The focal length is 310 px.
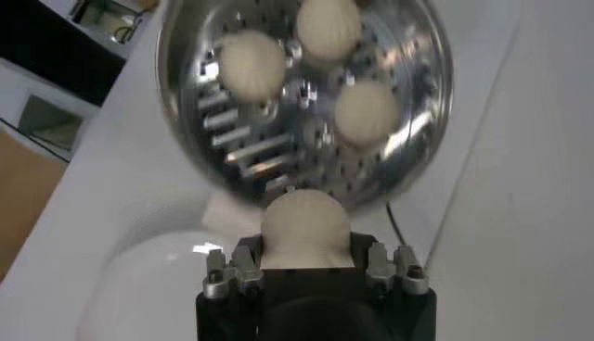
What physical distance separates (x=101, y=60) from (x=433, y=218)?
38.17 inches

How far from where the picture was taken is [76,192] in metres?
0.462

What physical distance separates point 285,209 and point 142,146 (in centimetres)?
35.0

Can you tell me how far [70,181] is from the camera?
46.2 cm

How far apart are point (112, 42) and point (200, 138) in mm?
913

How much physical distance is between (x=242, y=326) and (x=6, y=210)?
1.427 m

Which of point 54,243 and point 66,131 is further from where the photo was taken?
point 66,131

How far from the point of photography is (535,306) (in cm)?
55.6

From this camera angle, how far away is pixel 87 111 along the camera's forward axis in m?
0.958

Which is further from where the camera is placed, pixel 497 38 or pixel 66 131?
pixel 66 131

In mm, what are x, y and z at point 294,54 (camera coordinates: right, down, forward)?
(-5, -148, 370)

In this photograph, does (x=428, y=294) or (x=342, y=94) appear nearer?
(x=428, y=294)

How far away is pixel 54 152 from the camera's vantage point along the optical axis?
37.65 inches

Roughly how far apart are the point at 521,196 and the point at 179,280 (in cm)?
62.3

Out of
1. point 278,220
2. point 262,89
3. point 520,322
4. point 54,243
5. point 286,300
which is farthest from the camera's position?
point 520,322

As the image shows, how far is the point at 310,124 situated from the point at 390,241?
0.277 m

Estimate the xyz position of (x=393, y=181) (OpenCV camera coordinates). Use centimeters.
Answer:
(9.8, 0.5, 31.7)

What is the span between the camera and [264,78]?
0.326 meters

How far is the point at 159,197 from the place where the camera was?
0.479 meters

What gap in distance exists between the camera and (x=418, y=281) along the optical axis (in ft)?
0.498

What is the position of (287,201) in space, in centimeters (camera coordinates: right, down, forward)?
(-0.9, 2.0, 23.8)

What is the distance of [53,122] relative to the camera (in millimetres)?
1001

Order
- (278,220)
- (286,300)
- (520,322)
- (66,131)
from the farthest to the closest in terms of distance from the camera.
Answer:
(66,131) → (520,322) → (278,220) → (286,300)
